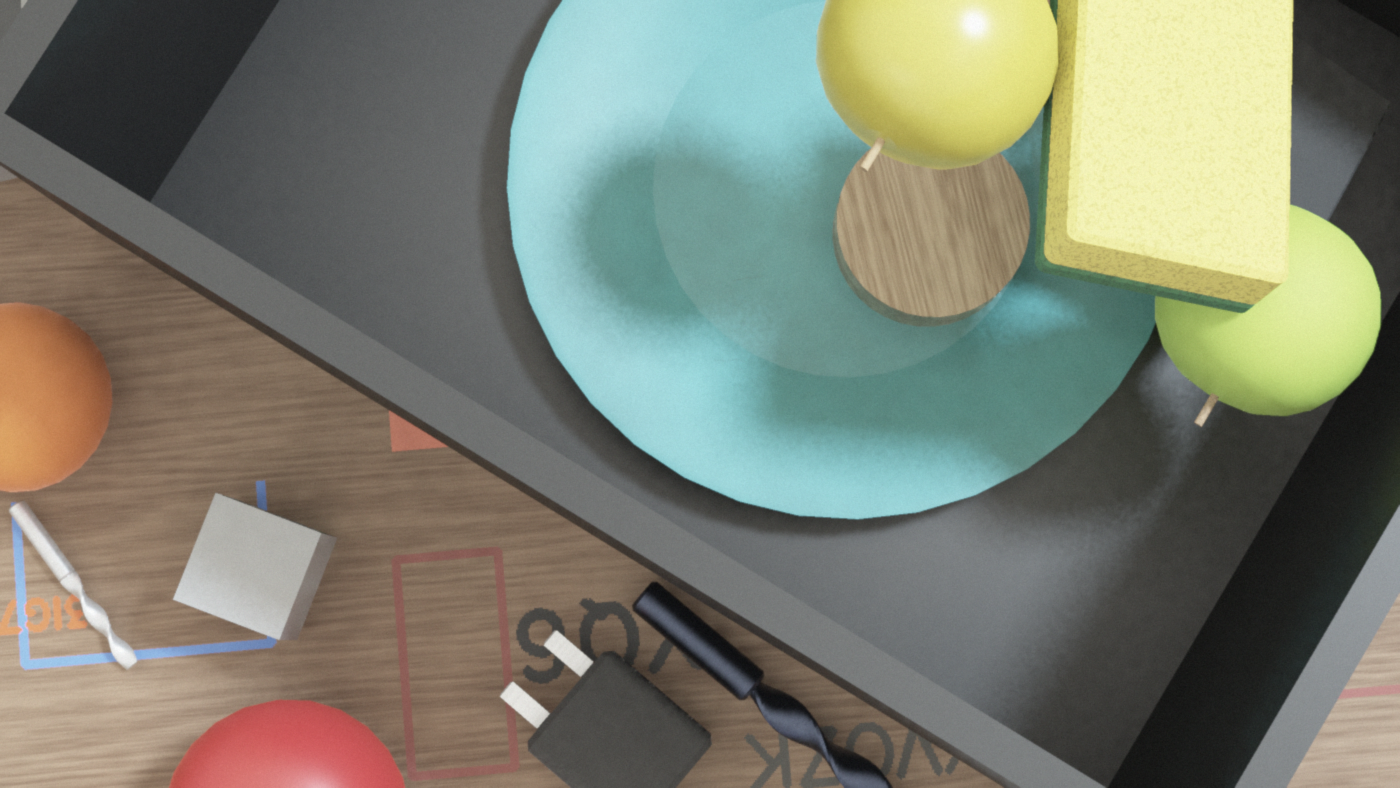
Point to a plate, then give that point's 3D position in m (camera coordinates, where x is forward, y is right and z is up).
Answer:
(745,288), at (0.833, 0.015, 0.035)

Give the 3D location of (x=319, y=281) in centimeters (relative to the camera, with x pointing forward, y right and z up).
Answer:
(83.7, -12.9, 3.8)

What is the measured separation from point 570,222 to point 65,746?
242 millimetres

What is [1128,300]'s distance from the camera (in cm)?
82.1

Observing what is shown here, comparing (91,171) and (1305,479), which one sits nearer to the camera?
(91,171)

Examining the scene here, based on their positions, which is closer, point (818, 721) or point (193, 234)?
point (193, 234)

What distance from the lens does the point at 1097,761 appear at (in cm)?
82.2

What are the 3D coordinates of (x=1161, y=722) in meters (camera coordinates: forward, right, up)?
(0.799, 0.149, -0.106)

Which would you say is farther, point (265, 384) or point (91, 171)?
point (265, 384)

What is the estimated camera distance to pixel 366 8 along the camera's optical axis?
2.777 ft

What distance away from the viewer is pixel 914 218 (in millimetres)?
810

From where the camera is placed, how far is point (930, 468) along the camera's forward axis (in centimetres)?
81.6

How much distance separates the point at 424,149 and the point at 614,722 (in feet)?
0.671

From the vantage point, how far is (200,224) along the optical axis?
839 millimetres

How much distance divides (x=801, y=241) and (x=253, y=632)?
0.226m

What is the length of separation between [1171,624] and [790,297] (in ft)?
0.550

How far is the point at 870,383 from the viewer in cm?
82.9

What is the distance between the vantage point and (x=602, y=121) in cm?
83.2
